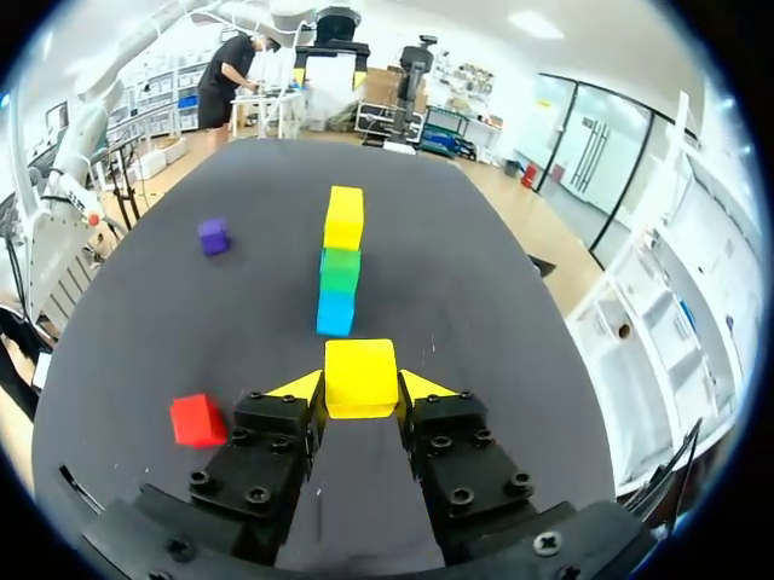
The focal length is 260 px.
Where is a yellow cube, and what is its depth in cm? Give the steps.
Location: (360, 376)
Edge pixels: (325, 379), (397, 379)
Size in the image = 397 − 325 = 72 px
Physical size ≈ 3.1 cm
Distance = focal length × physical size ÷ size in the image = 260 × 3.1 ÷ 72 = 11.2 cm
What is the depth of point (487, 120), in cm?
308.6
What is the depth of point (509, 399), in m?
0.202
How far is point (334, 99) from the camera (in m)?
3.074
